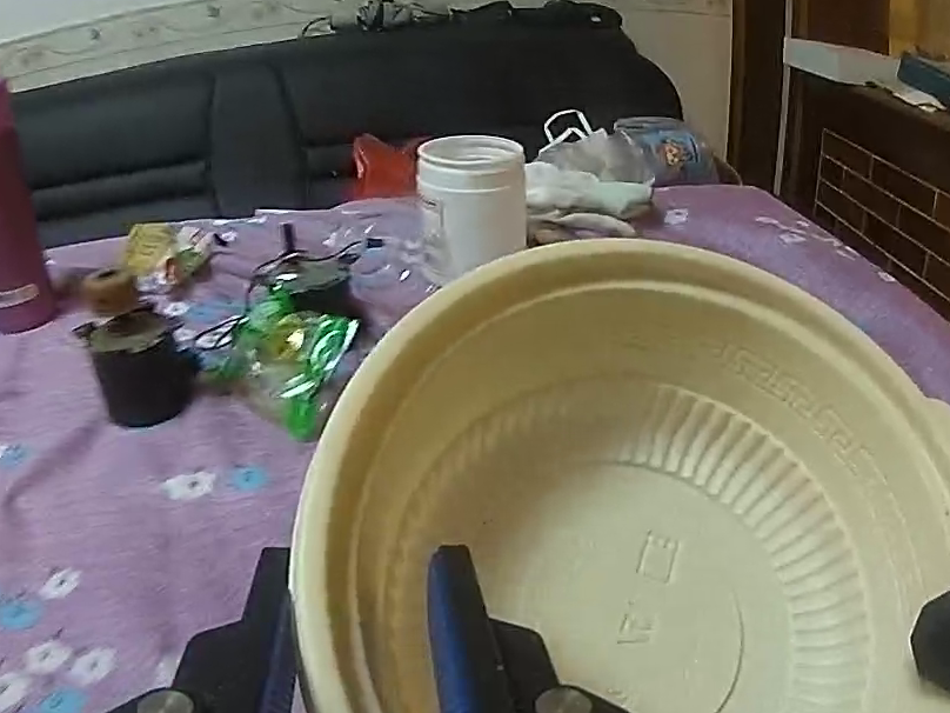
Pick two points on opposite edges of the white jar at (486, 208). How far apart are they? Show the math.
Real span ≈ 8.0 cm
Edge pixels: (421, 211), (525, 207)
Apparent span = √((525 - 421)² + (211 - 207)²) = 104 px
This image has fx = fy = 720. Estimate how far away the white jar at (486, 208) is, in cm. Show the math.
Depth = focal length × real span / apparent span = 720 × 8.0 / 104 = 55.4 cm
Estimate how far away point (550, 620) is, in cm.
14.8
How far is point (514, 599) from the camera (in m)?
0.15
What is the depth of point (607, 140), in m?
1.27
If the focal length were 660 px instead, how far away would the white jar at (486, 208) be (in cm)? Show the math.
Depth = focal length × real span / apparent span = 660 × 8.0 / 104 = 50.8 cm
